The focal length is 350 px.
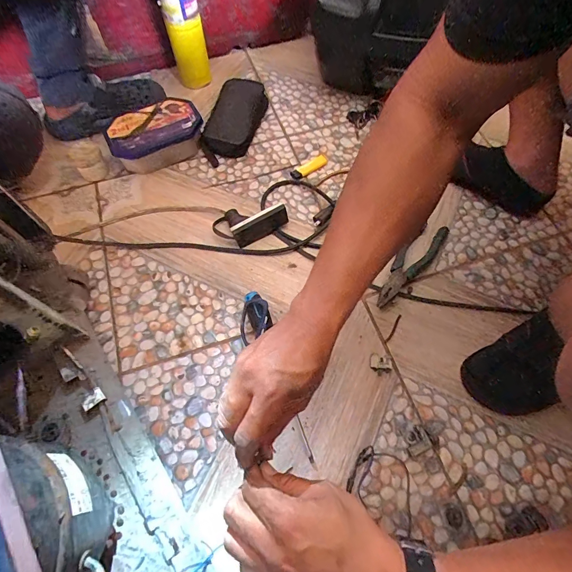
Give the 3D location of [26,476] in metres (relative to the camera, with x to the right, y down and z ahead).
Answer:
(-0.194, 0.142, 0.259)

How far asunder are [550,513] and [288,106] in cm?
86.5

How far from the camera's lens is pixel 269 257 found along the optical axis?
0.61 m

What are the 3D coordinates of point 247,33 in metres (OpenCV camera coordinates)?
(-0.095, -0.623, 0.855)

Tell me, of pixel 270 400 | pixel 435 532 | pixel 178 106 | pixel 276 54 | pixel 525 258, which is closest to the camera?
pixel 270 400

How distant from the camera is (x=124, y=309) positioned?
0.58 metres

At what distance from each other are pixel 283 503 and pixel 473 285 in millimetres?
495

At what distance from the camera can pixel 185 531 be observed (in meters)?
0.36

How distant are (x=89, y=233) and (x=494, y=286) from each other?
72.8 cm

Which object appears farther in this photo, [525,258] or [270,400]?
[525,258]

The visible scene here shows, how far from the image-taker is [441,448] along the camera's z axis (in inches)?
19.04

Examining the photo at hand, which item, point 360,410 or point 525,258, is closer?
point 360,410

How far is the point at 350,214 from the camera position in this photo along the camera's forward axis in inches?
13.28

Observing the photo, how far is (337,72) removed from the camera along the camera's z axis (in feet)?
2.74

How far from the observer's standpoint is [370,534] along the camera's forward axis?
0.855 ft

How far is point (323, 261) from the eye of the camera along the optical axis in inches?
13.62

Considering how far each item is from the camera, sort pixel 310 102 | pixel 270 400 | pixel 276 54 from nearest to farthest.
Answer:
pixel 270 400 < pixel 310 102 < pixel 276 54

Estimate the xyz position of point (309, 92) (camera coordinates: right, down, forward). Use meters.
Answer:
(0.056, -0.459, 0.824)

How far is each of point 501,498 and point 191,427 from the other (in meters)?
0.43

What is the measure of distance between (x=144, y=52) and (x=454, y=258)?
83.8cm

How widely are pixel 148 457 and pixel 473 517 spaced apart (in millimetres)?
418

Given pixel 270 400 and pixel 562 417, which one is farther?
pixel 562 417

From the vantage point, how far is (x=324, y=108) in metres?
0.80
